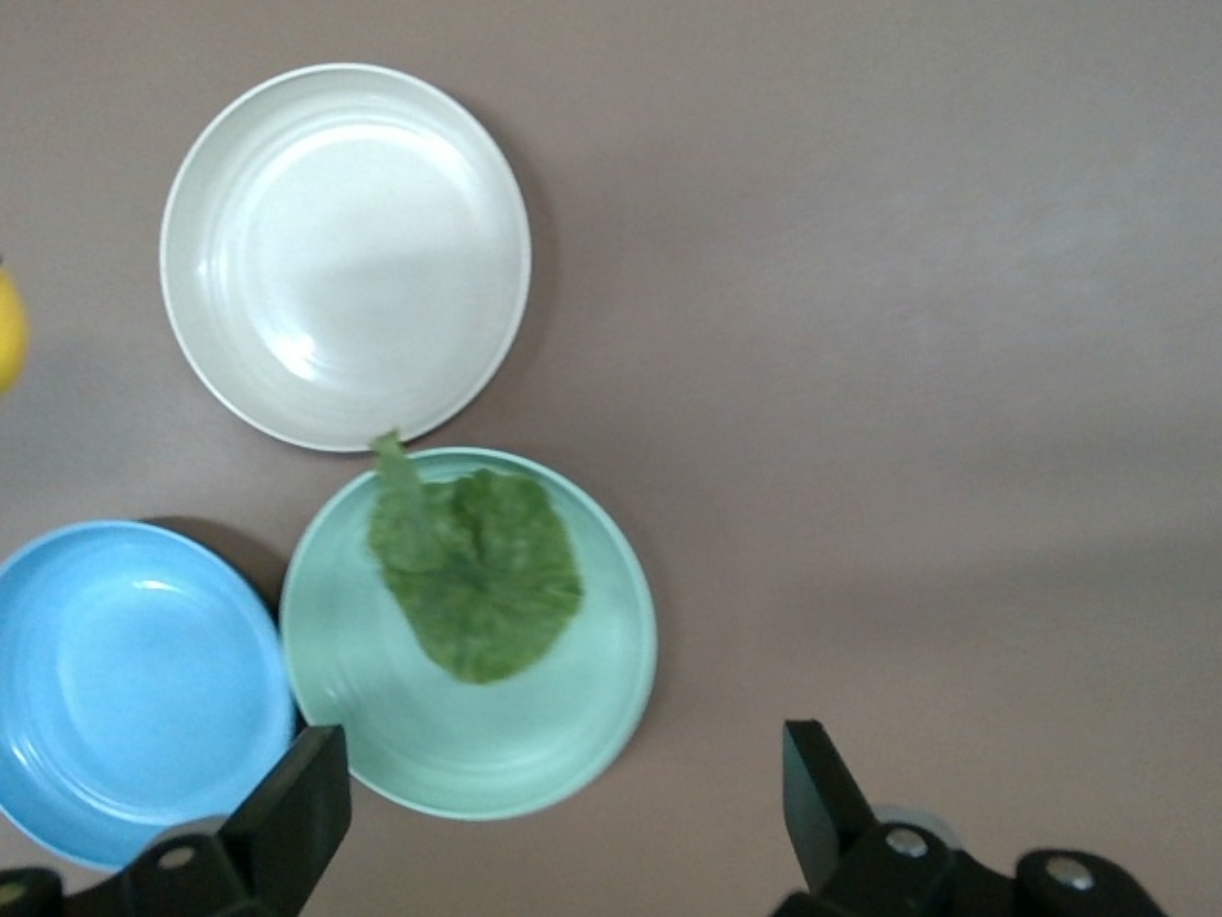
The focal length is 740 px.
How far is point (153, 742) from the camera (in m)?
0.422
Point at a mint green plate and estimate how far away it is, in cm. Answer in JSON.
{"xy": [451, 749], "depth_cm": 40.2}
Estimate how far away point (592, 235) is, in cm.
39.1
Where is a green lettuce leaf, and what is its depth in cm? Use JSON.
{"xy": [472, 553], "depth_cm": 39.4}
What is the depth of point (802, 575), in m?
0.393
